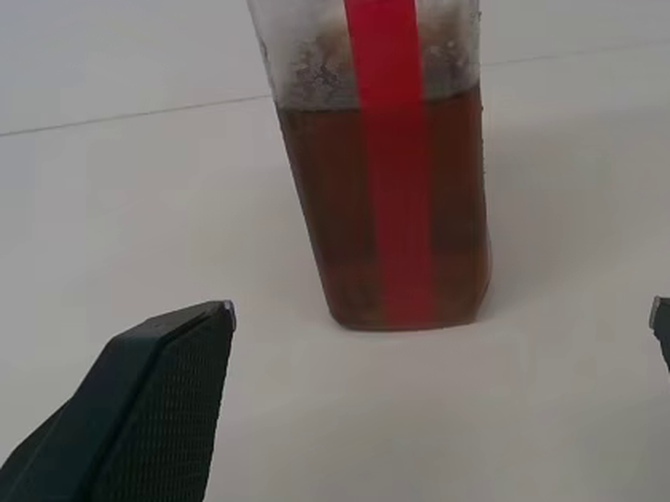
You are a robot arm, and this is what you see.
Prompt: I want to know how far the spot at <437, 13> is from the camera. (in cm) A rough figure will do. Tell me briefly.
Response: Depth: 12 cm.

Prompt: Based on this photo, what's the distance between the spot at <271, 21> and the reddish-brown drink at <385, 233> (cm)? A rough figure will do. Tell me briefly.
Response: Straight line: 5 cm.

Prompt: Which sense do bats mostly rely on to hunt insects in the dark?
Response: Most insect-eating bats rely on hearing, using echolocation to find their prey.

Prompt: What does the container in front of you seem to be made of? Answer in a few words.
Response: Clear plastic or glass.

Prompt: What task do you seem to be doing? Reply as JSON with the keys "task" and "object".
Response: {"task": "possibly reaching to grasp or having just released", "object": "clear container of brown liquid with a red stripe"}

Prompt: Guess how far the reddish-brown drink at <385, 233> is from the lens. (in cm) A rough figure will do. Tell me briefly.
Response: It's roughly 15 cm from the lens.

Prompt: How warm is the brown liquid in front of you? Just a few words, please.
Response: Can't tell from a photo.

